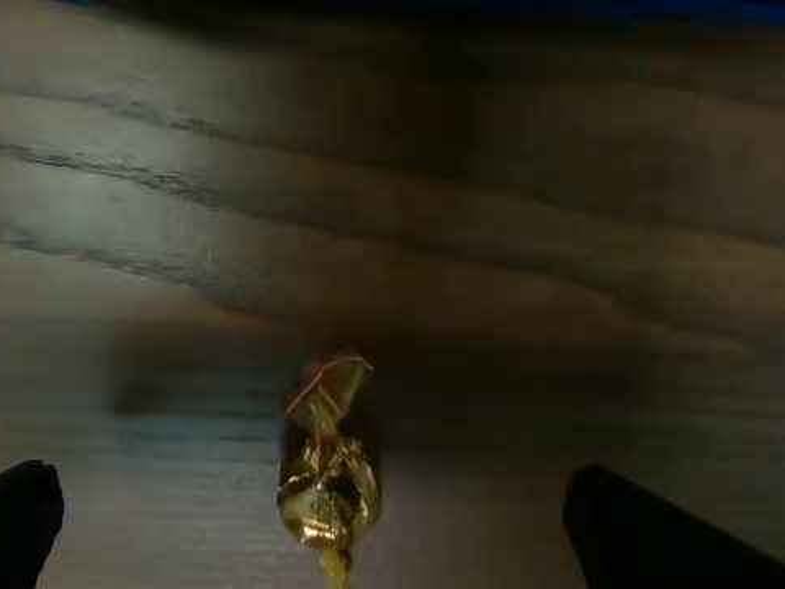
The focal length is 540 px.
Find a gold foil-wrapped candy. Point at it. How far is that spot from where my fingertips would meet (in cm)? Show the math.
Where the fingertips would meet: pixel (322, 464), depth: about 9.9 cm
Gold foil-wrapped candy: pixel (329, 499), depth: about 10.8 cm
Forward = object depth - fingertip depth = 10.8 - 9.9 = 0.9 cm
Right of the fingertips: about 0.1 cm
Down from the fingertips: about 1.0 cm
Total distance = sqrt(forward^2 + right^2 + down^2) = sqrt(0.9^2 + 0.1^2 + 1.0^2) = 1.3 cm
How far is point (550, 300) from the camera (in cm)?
11.4
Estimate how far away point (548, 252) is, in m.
0.112
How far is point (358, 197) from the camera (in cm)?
10.7
